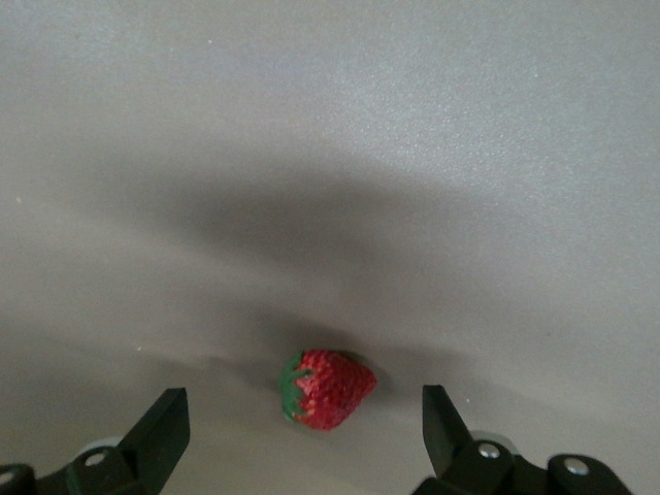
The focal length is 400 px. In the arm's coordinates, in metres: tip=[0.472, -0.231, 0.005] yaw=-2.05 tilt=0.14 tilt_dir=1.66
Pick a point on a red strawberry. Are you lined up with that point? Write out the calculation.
Red strawberry: at (324, 384)
Spot straight below the gripper: (306, 394)
Error right in the picture ≈ 0.008 m
Error up in the picture ≈ 0.009 m
Picture right, in the arm's axes = (cos(yaw), sin(yaw)) = (cos(-2.05), sin(-2.05)) = (-0.461, -0.887)
Picture up, in the arm's axes = (-sin(yaw), cos(yaw)) = (0.887, -0.461)
Move = error right × picture right + error up × picture up = 0.008 × (-0.461, -0.887) + 0.009 × (0.887, -0.461) = (0.004, -0.011) m
New position = tip + move = (0.472, -0.231) + (0.004, -0.011) = (0.476, -0.242) m
Length of the move = √(0.004² + (-0.011)²) = 0.012 m
Lined up (within 0.02 m)? 0.012 < 0.02, so yes
